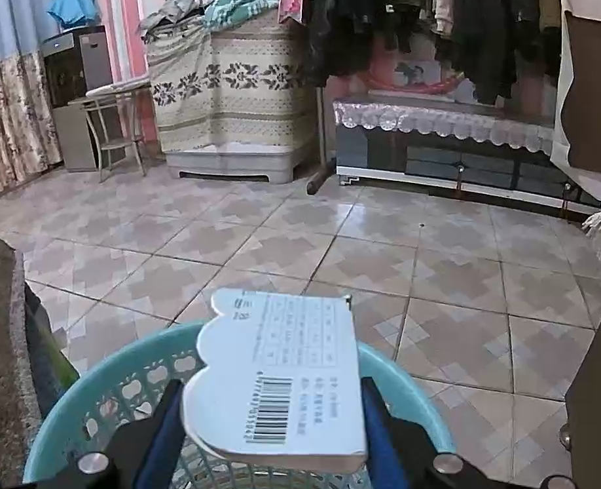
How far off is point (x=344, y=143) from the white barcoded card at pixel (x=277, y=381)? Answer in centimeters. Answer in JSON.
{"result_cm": 185}
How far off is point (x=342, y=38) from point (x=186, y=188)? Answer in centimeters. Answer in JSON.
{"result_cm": 107}
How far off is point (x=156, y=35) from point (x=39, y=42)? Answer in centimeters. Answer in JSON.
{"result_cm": 134}
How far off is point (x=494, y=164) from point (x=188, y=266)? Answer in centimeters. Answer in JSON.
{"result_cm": 137}
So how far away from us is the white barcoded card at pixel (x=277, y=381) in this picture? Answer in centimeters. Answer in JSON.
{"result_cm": 11}
